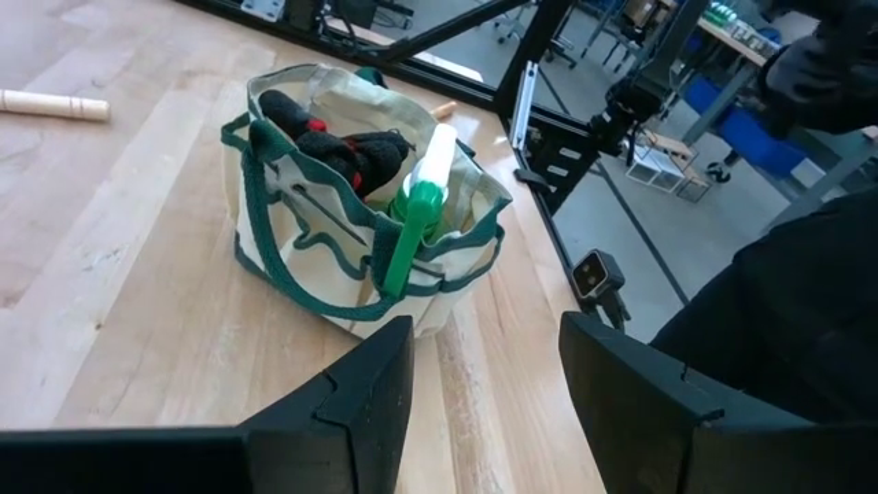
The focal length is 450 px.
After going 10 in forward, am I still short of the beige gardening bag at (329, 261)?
nope

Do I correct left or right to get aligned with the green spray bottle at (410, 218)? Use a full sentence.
The side of the gripper that the green spray bottle at (410, 218) is on is the left.

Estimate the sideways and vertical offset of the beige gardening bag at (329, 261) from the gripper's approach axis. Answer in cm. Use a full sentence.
Aligning the claw with the beige gardening bag at (329, 261) in the gripper's frame takes 8.0 cm to the left and 4.4 cm down.

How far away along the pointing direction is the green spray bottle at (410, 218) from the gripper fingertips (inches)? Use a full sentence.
Moving straight along its axis, the tool tip reaches the level of the green spray bottle at (410, 218) after 4.3 in.

